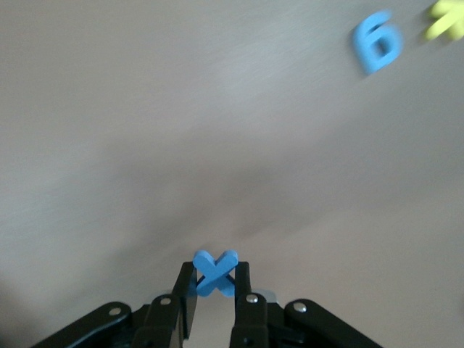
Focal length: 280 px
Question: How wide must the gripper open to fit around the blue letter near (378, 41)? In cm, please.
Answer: 3.2 cm

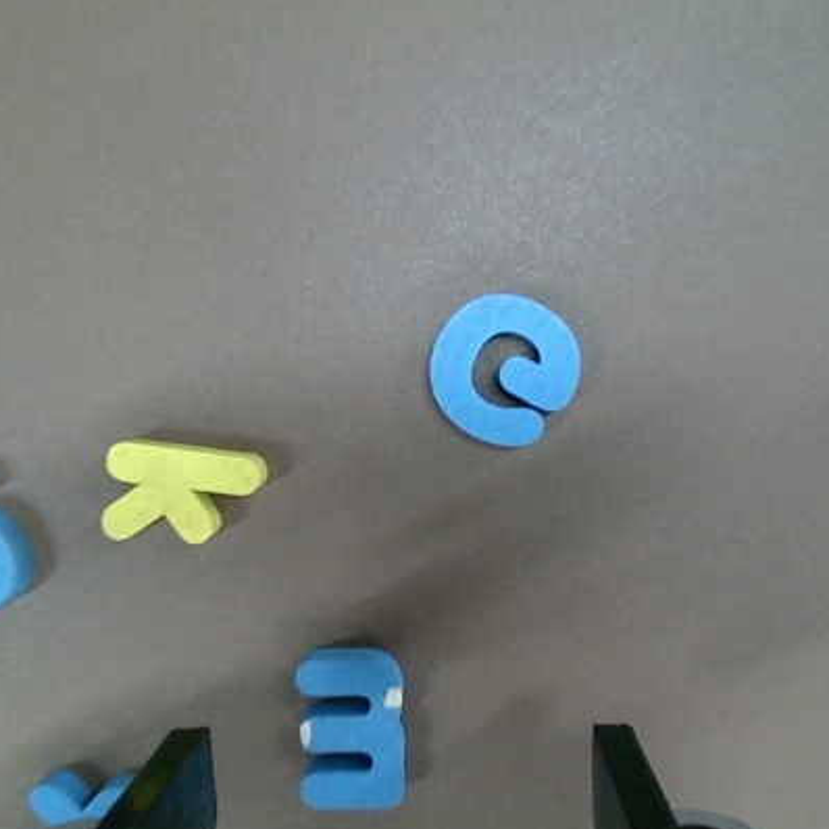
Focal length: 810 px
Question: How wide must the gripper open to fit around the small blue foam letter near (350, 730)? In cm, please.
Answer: 2.3 cm

